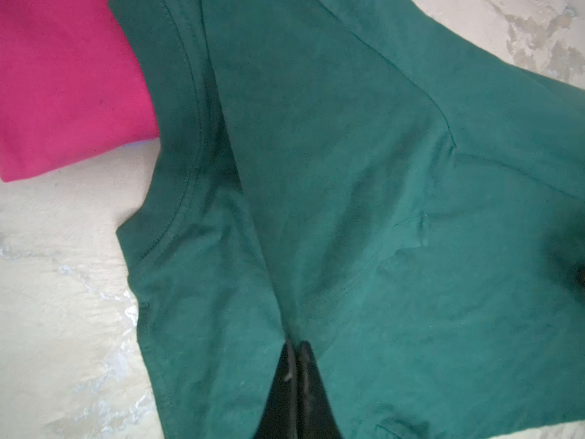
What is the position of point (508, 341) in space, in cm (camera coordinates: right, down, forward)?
(24.1, 12.7, 27.4)

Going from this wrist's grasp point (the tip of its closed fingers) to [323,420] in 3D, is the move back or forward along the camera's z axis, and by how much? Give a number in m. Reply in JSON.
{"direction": "back", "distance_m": 0.033}

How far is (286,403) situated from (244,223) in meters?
0.137

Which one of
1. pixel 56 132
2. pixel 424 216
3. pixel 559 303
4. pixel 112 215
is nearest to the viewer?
pixel 56 132

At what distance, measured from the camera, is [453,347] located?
0.831ft

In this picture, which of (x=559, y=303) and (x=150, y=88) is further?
(x=559, y=303)

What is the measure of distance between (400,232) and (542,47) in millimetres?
260

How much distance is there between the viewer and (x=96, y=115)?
128 mm

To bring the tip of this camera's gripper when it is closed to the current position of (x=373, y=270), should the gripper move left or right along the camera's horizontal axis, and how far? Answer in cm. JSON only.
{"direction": "right", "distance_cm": 7.0}

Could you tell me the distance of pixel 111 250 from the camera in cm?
17.4

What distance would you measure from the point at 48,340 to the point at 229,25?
23.4 cm

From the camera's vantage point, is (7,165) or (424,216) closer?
(7,165)

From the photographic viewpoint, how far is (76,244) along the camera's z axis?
0.553 ft

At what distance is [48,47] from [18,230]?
111 mm

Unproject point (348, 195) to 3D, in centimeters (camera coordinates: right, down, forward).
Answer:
(4.5, -1.9, 19.8)

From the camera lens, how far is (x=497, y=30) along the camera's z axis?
242 millimetres

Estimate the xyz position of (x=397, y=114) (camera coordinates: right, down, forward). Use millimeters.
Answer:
(91, -85, 208)

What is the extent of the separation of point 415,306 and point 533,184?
0.614 ft

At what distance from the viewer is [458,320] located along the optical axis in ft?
0.827

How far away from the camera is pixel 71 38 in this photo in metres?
0.119

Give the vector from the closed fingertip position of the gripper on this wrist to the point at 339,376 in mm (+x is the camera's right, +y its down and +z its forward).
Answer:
(42, 84, 128)

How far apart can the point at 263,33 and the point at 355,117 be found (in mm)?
90

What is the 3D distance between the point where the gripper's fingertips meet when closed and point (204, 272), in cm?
11.5

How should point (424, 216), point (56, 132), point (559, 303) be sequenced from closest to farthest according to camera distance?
point (56, 132) < point (424, 216) < point (559, 303)

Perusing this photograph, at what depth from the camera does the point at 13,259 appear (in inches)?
6.34

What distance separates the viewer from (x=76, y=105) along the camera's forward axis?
12.5 cm

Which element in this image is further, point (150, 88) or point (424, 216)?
point (424, 216)
